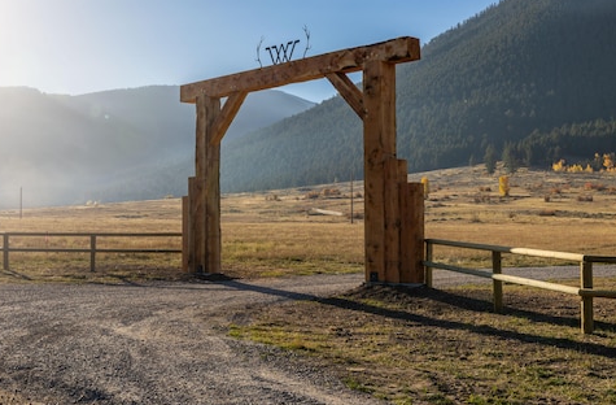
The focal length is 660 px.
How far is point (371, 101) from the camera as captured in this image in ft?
44.5

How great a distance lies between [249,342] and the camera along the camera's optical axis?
8907 millimetres

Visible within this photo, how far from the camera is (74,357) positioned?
7.90 meters

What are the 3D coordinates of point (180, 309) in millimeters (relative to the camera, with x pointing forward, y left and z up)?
(11634, 2251, -1894)

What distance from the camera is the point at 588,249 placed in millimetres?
31054

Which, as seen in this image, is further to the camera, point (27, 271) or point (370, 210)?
point (27, 271)

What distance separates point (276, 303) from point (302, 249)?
1497 cm

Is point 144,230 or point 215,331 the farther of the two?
point 144,230

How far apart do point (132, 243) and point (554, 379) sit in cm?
3037

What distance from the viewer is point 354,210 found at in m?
80.3

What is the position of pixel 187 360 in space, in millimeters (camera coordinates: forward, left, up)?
(7822, 1434, -1872)

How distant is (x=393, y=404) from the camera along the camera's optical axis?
6209 mm

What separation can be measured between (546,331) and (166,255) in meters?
19.1

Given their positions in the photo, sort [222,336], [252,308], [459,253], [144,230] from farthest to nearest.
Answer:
1. [144,230]
2. [459,253]
3. [252,308]
4. [222,336]

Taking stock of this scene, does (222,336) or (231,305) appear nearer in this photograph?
(222,336)

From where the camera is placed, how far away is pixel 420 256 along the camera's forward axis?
1331 cm

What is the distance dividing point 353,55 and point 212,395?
9.11 m

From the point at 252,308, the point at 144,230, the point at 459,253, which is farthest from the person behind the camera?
the point at 144,230

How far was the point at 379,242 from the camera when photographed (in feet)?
44.4

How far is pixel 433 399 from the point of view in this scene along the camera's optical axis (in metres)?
6.39

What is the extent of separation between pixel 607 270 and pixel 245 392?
55.8 ft

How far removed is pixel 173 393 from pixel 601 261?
6461 millimetres

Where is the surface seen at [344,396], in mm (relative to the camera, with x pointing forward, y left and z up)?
(6443, -347, -1870)
